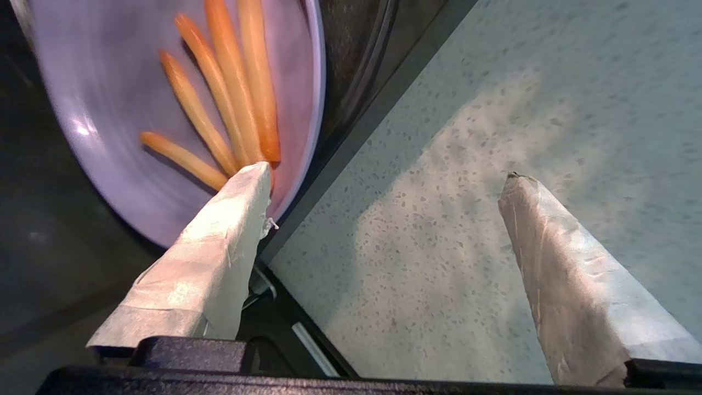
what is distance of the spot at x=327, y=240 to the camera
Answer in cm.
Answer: 24.1
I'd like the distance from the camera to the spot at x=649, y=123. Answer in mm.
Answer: 148
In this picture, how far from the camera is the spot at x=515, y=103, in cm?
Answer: 16.8
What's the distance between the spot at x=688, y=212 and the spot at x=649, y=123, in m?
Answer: 0.042
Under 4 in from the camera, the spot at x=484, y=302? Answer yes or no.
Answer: no
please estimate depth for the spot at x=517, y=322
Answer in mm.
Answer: 198
